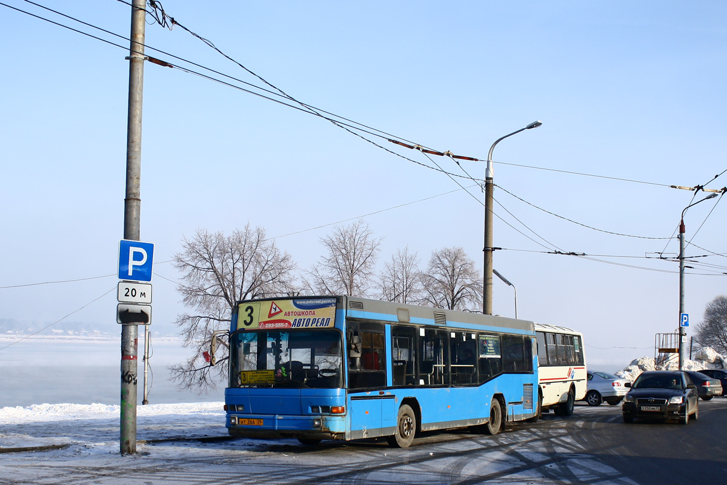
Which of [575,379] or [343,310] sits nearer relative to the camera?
[343,310]

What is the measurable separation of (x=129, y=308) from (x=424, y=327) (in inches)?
241

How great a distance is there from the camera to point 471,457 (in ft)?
40.2

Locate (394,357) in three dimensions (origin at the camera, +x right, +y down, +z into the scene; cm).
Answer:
(61, 228, 1362)

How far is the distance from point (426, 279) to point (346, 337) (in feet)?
138

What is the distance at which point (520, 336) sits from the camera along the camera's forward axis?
19.2m

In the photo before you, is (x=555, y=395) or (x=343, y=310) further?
(x=555, y=395)

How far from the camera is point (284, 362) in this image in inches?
492

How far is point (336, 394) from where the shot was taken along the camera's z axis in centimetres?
1193

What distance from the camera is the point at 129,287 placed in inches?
466

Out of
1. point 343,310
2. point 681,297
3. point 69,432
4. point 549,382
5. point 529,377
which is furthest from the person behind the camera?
point 681,297

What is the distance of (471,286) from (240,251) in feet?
59.9

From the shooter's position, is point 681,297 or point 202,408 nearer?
point 202,408

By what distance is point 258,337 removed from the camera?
504 inches

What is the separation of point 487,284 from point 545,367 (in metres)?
3.91

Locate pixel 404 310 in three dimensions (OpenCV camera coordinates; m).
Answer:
(0.85, 1.40, 14.27)

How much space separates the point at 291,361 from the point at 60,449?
4.41 m

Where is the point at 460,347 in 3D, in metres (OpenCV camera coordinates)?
(2.25, 2.45, 15.98)

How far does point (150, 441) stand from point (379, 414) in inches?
178

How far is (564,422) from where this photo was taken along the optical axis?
21.4 metres

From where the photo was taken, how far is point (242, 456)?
12.0 m

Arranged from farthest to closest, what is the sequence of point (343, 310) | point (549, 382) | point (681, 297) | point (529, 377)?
point (681, 297)
point (549, 382)
point (529, 377)
point (343, 310)

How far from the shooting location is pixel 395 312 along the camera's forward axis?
14.0 m
